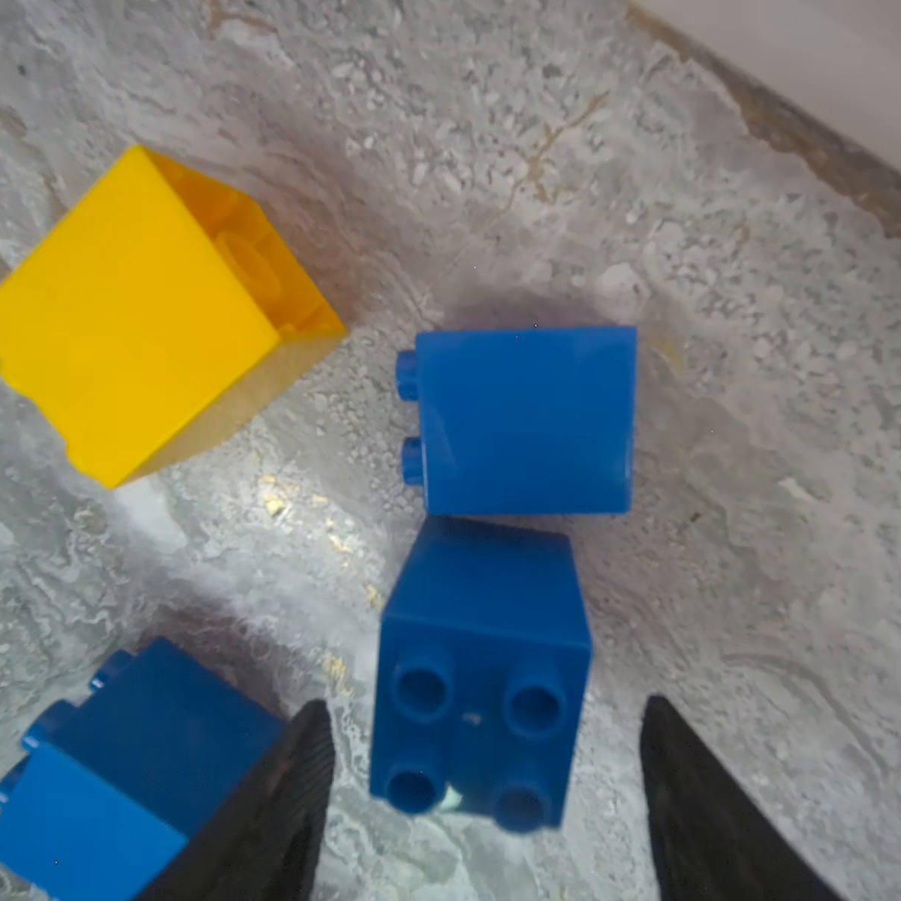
If the photo were cut along a vertical line running between the blue brick near x=135, y=761 and the blue lego near x=520, y=445, which piece would hold the blue brick near x=135, y=761, the right or left one?
Left.
Passing an item from the spot of the blue brick near x=135, y=761 to the spot of the blue lego near x=520, y=445, which image direction does it move: left or right?
Right.
